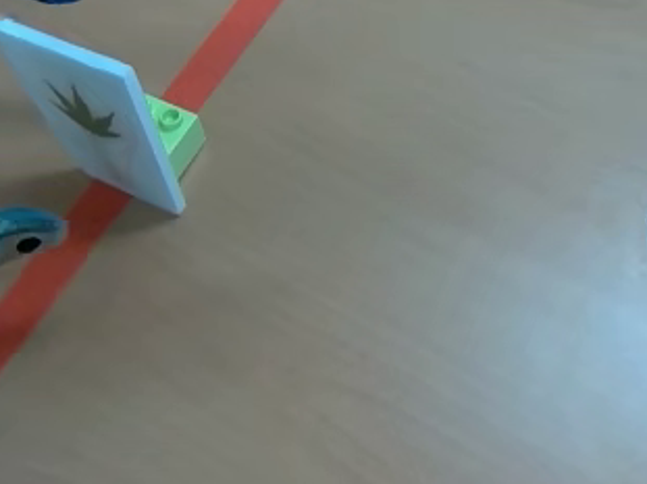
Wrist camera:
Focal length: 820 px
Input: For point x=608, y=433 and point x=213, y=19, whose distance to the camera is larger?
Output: point x=213, y=19
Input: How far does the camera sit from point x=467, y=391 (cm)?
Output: 31.8
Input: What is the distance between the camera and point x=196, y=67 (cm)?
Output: 39.1
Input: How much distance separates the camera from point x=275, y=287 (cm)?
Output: 34.3
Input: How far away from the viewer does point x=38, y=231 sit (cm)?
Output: 31.2
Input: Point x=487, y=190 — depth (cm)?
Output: 35.1
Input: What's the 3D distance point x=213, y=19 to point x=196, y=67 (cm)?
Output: 2.9
